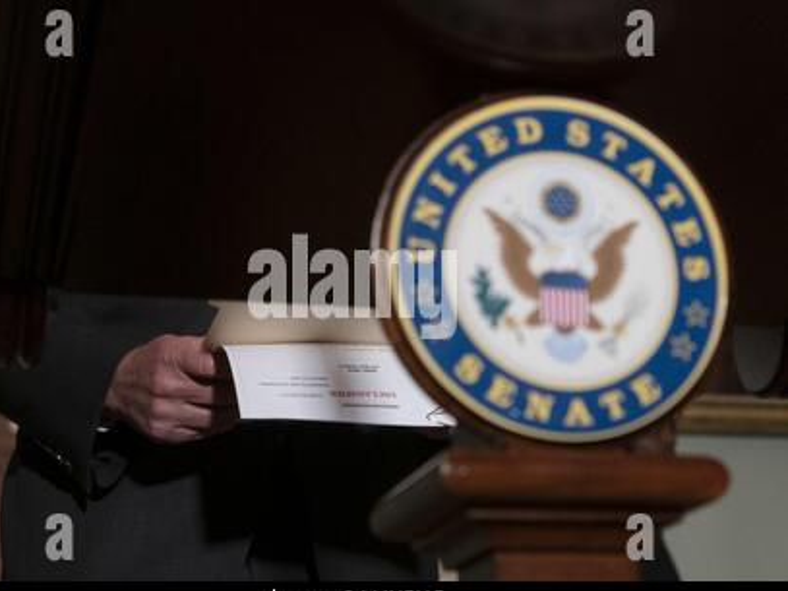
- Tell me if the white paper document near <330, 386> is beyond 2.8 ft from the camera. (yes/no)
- Yes
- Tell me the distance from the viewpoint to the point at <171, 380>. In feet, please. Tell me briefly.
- About 6.6 ft.
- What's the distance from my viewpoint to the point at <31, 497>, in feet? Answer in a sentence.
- The point at <31, 497> sits about 7.0 ft away.
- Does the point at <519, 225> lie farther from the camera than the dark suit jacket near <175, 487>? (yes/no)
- No
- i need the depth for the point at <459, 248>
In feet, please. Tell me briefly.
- Around 4.2 ft.
